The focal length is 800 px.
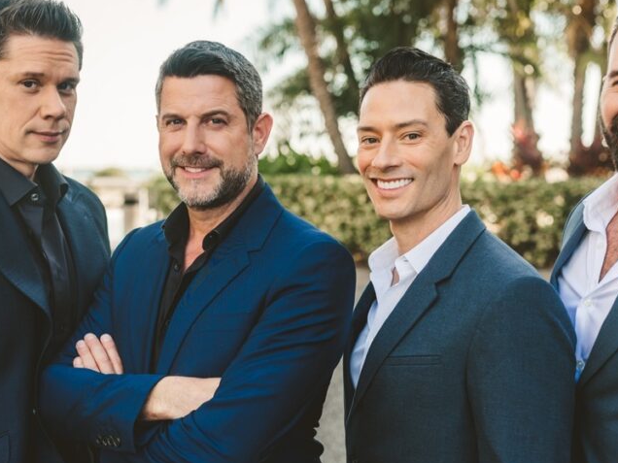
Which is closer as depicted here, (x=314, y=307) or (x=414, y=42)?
(x=314, y=307)

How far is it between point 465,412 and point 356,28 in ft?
59.8

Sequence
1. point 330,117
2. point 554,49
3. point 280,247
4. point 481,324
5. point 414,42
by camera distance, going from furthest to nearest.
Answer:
1. point 554,49
2. point 414,42
3. point 330,117
4. point 280,247
5. point 481,324

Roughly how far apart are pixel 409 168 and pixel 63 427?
1398 mm

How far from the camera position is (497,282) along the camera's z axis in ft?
7.40

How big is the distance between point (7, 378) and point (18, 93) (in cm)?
96

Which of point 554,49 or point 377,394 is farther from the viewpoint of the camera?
point 554,49

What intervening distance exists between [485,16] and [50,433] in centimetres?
1749

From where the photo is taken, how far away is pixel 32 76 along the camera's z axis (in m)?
2.76

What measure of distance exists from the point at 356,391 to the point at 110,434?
0.77 meters

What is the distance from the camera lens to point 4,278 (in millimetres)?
2554

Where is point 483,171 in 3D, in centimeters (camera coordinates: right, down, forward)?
(307, -106, 1397)

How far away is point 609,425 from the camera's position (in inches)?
87.5

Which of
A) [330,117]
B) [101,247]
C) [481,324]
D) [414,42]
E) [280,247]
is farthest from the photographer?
[414,42]

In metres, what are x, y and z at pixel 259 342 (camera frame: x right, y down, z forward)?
(-0.15, 0.34, 2.47)

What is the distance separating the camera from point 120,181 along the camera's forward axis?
16806mm

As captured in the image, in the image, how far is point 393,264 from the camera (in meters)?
2.75

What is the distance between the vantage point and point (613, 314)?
225cm

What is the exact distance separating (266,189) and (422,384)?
0.96m

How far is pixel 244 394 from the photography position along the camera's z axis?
2385 millimetres

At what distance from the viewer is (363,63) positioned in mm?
20230

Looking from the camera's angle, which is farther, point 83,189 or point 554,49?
point 554,49

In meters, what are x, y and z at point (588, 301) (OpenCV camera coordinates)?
(0.88, 0.22, 2.48)
